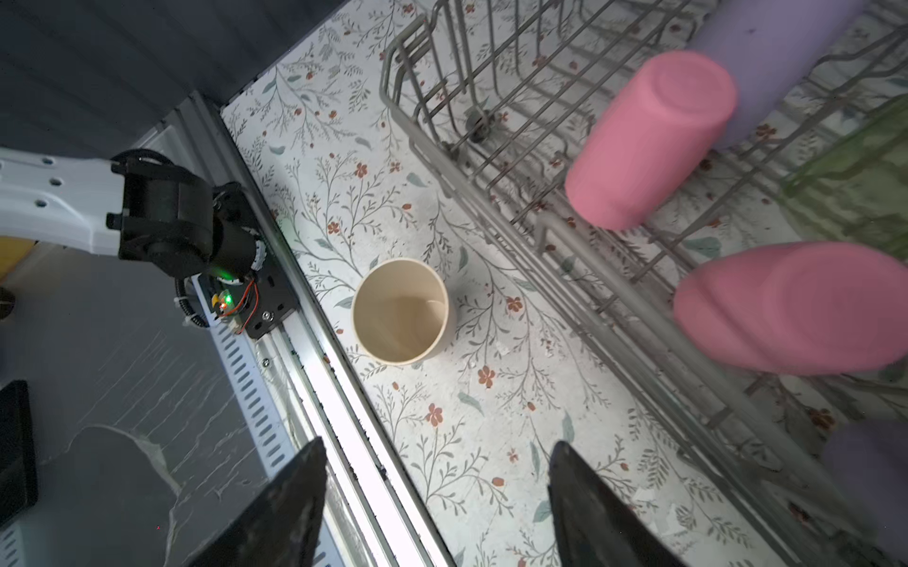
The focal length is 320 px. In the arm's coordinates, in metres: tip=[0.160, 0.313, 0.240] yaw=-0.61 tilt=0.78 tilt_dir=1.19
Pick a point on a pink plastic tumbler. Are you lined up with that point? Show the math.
Pink plastic tumbler: at (660, 124)
Going straight down, the gripper lands at: (492, 404)
Error right in the image: about 0.116 m
Error up in the image: about 0.159 m
Image right, in the arm's axes = (cos(yaw), sin(yaw)) = (cos(-0.61), sin(-0.61)) = (0.820, -0.573)
Image up, in the arm's axes = (-sin(yaw), cos(yaw)) = (0.573, 0.820)
Move = error right * image right + error up * image up = 0.116 * (0.820, -0.573) + 0.159 * (0.573, 0.820) = (0.186, 0.064) m
New position = tip + move = (0.160, 0.313) + (0.186, 0.064) = (0.346, 0.377) m
Distance to move = sqrt(0.186^2 + 0.064^2) = 0.197 m
Lined up (within 0.02 m)? 0.197 >= 0.02, so no
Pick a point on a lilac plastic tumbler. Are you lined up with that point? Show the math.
Lilac plastic tumbler: at (767, 40)
Going straight down, the gripper lands at: (492, 404)
Error right in the image: about 0.190 m
Error up in the image: about 0.215 m
Image right, in the arm's axes = (cos(yaw), sin(yaw)) = (cos(-0.61), sin(-0.61)) = (0.820, -0.573)
Image up, in the arm's axes = (-sin(yaw), cos(yaw)) = (0.573, 0.820)
Move = error right * image right + error up * image up = 0.190 * (0.820, -0.573) + 0.215 * (0.573, 0.820) = (0.279, 0.067) m
New position = tip + move = (0.160, 0.313) + (0.279, 0.067) = (0.439, 0.380) m
Distance to move = sqrt(0.279^2 + 0.067^2) = 0.287 m
Lined up (within 0.02 m)? 0.287 >= 0.02, so no
